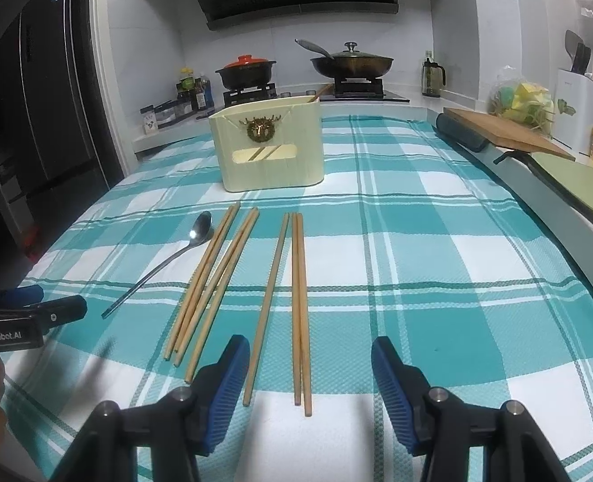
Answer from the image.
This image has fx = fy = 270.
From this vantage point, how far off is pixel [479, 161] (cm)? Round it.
Estimated at 46 cm.
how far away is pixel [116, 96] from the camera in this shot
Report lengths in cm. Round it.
Roughly 73 cm from the viewpoint.
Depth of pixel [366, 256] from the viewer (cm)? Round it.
It's roughly 26 cm from the lens.
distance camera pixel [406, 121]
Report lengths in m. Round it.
Close to 0.73 m.
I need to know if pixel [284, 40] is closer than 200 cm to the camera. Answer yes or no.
yes
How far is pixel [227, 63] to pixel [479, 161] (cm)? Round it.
Estimated: 126 cm.
